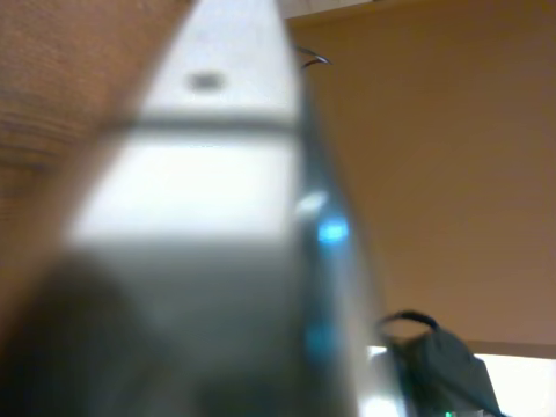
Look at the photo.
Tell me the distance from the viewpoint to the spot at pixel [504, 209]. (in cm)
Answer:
The spot at pixel [504, 209] sits about 90.8 cm away.
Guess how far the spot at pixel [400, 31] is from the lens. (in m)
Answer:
Roughly 0.966 m.
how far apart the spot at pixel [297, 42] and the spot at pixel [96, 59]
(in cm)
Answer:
Roughly 82.2 cm.
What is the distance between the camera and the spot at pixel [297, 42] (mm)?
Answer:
It's about 1014 mm away.
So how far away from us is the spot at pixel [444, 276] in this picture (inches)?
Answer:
The camera is 36.5 in from the spot at pixel [444, 276].
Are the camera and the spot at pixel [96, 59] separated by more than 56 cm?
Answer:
nope
